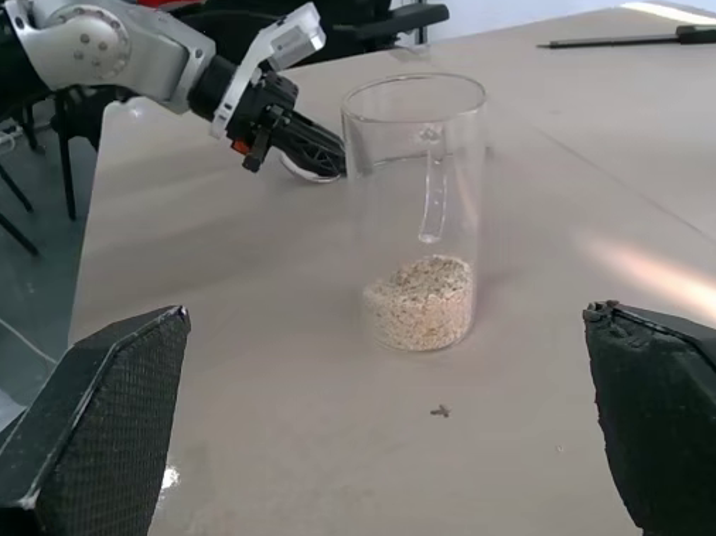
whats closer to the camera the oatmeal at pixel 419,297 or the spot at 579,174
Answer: the oatmeal at pixel 419,297
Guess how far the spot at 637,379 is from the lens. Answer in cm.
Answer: About 8.1cm.
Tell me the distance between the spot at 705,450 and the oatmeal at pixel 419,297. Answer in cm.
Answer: I get 21.1cm.
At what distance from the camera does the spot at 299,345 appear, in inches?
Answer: I'd say 11.7in.
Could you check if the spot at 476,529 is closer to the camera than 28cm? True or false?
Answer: true
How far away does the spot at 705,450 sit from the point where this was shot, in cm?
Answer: Maybe 6.7cm.
